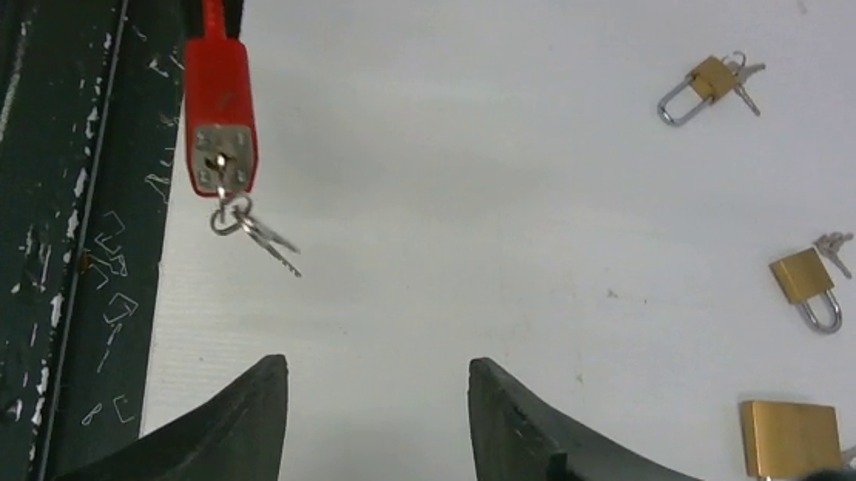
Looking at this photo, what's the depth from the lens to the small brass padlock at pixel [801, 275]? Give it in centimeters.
40.5
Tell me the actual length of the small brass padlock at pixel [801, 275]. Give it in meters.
0.058
